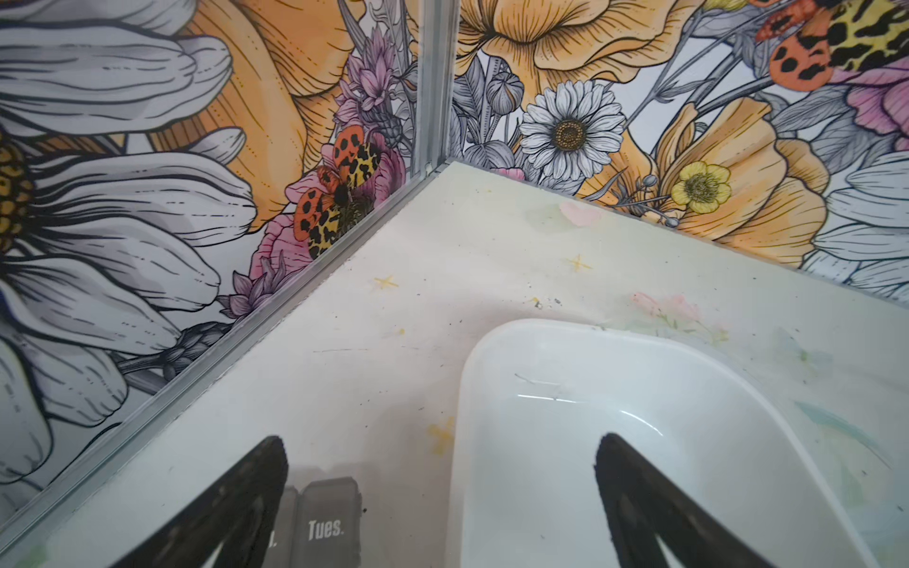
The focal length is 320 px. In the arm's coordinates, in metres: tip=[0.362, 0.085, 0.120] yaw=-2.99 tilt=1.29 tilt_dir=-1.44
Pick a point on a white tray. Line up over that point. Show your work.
White tray: pixel (560, 383)
Spot straight below the gripper: (425, 540)
Gap right in the picture ~ 0.087 m
Gap up in the picture ~ 0.076 m
Picture right, in the arm's axes = (cos(yaw), sin(yaw)) = (cos(-2.99), sin(-2.99)) = (-0.989, -0.151)
Picture up, in the arm's axes = (-sin(yaw), cos(yaw)) = (0.151, -0.989)
Move = gap right * picture right + gap up * picture up = 0.087 * (-0.989, -0.151) + 0.076 * (0.151, -0.989) = (-0.075, -0.088) m
New position = tip + move = (0.362, 0.085) + (-0.075, -0.088) = (0.287, -0.003) m
Distance to move = sqrt((-0.075)**2 + (-0.088)**2) = 0.116 m
Lined up already (within 0.02 m)? 0.116 >= 0.02, so no
